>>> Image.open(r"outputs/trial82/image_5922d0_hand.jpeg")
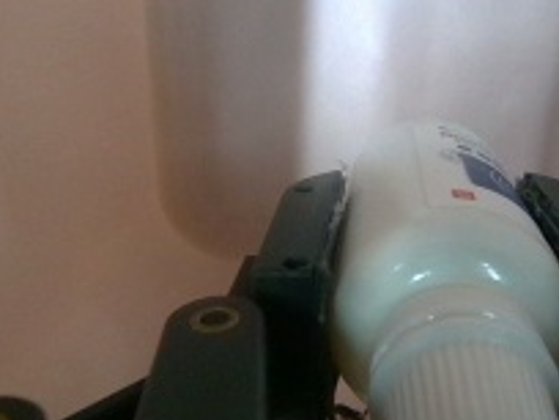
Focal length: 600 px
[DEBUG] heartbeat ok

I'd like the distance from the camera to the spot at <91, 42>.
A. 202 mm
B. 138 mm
B
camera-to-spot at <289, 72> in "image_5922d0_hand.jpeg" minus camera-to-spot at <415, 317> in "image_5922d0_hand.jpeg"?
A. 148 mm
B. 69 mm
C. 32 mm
B
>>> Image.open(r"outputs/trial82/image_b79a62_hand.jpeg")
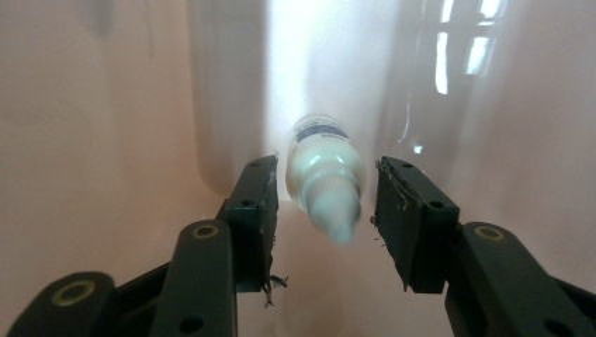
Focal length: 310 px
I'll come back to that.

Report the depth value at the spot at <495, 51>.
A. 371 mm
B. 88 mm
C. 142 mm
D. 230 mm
C
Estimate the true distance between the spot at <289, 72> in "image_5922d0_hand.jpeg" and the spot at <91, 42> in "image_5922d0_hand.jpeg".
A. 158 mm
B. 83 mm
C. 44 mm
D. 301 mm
C
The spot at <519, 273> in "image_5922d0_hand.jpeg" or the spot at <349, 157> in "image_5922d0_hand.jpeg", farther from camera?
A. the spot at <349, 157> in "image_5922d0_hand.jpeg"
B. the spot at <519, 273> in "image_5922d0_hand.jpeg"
A
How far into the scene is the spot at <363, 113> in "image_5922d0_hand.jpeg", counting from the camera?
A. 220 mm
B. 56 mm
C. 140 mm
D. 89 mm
C
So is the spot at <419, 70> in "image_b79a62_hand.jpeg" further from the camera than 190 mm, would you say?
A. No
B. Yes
A
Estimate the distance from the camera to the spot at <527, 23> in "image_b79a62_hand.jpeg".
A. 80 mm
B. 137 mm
B
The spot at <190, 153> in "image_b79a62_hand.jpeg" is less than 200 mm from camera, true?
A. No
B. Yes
B
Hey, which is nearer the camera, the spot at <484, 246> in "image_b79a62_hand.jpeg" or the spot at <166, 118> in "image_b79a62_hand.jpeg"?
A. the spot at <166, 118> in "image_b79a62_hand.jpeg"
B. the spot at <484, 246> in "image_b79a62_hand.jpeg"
B
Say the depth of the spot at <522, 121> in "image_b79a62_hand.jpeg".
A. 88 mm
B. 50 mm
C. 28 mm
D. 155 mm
D
